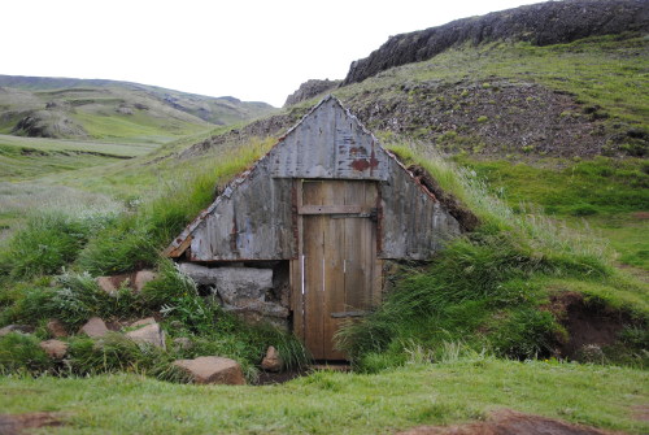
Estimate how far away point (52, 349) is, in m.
5.11
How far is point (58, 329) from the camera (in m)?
5.91
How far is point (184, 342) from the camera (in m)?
5.79
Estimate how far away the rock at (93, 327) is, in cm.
585.2
